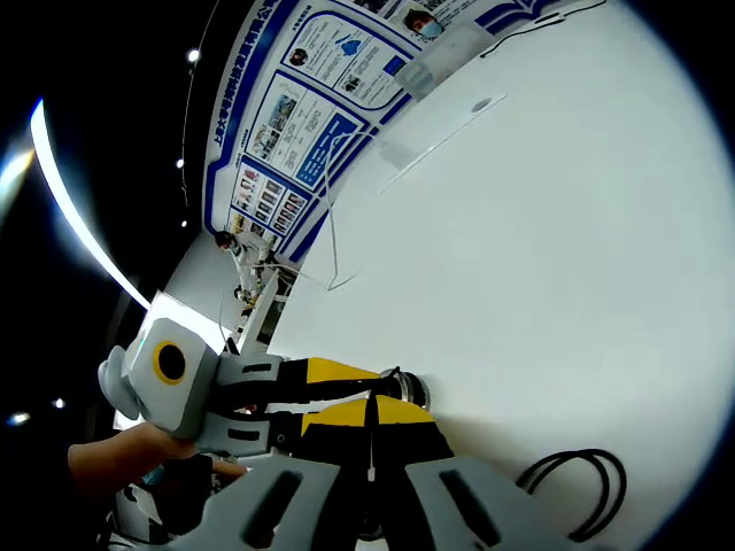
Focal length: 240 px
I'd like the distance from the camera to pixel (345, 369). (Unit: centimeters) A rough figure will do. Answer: Around 14 centimetres.
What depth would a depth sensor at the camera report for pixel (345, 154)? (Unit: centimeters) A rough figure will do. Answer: Around 219 centimetres.
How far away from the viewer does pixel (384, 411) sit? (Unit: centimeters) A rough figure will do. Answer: Around 9 centimetres.
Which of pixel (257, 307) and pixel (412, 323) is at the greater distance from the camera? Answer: Pixel (257, 307).
